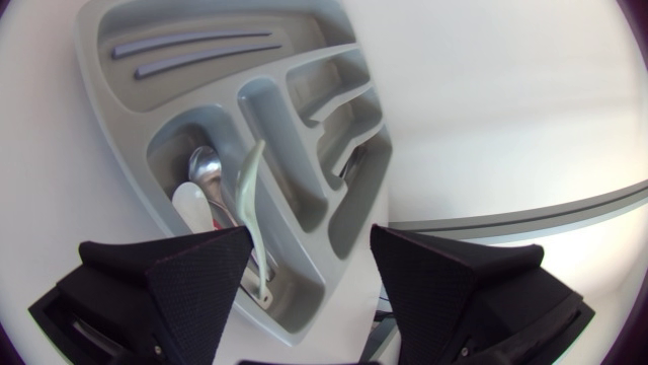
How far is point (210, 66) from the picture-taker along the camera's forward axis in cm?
15.8

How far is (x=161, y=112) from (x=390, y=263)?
0.412 ft

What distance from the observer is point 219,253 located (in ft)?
0.240

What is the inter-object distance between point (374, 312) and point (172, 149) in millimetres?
468

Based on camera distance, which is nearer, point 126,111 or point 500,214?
point 126,111

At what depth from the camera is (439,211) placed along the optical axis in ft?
2.345

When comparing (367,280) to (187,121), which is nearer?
(187,121)

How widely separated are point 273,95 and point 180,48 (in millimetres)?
85

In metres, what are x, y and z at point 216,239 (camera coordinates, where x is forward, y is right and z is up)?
(0.072, -0.034, -0.024)

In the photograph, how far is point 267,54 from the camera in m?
0.220

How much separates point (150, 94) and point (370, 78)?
312 mm

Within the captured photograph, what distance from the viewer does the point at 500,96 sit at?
0.440 metres

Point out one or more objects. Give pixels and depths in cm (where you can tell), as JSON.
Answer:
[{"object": "white spoon", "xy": [187, 204], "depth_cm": 12.9}, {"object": "pale green spoon", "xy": [251, 204]}, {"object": "metal spoon", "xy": [204, 167], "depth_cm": 13.7}]

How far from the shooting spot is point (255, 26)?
0.207 metres

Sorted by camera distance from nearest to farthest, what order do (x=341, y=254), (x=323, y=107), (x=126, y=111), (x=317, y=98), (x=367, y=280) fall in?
1. (x=126, y=111)
2. (x=341, y=254)
3. (x=323, y=107)
4. (x=317, y=98)
5. (x=367, y=280)

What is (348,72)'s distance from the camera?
34.7cm

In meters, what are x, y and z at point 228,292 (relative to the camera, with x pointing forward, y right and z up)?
(0.078, -0.035, -0.049)

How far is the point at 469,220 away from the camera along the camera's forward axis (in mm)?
445
